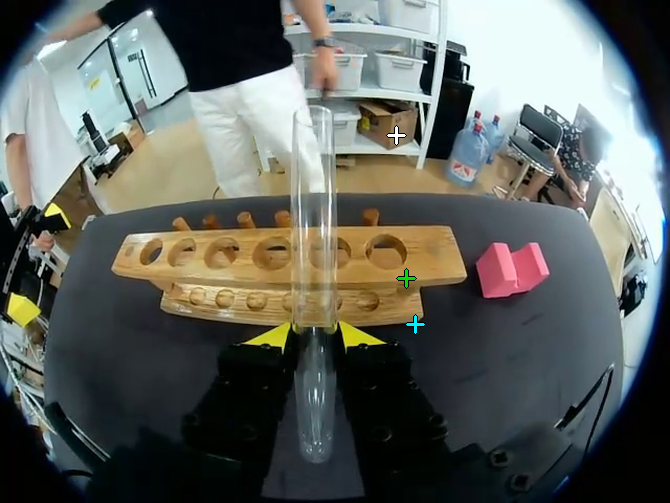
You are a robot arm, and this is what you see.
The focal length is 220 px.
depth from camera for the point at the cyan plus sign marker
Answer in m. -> Approximately 0.167 m
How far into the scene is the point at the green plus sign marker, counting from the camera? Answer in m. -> Approximately 0.101 m
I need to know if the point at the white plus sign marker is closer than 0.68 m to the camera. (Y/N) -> N
